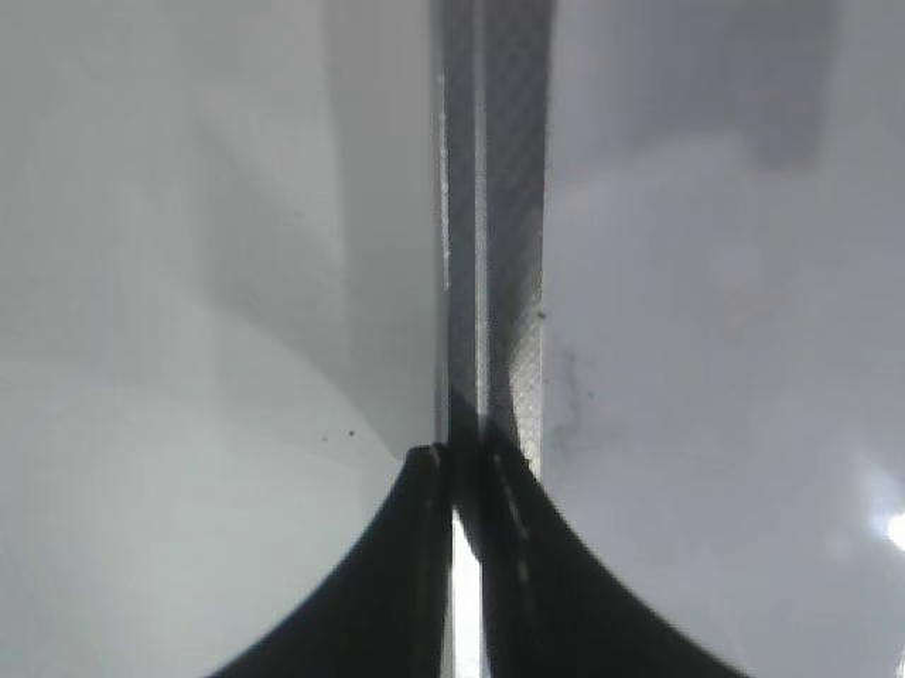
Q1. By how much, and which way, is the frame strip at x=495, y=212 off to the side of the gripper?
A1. 0.004 m right.

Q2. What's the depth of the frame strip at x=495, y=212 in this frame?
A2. 0.110 m.

